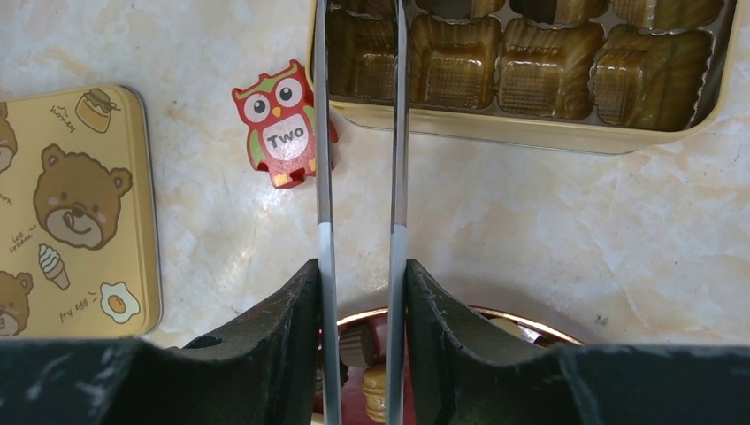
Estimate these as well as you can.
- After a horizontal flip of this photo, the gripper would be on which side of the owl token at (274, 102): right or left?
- left
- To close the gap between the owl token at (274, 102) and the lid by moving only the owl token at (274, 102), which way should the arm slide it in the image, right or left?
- left
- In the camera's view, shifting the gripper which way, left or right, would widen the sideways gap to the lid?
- right
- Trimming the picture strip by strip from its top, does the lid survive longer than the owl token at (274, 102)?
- yes
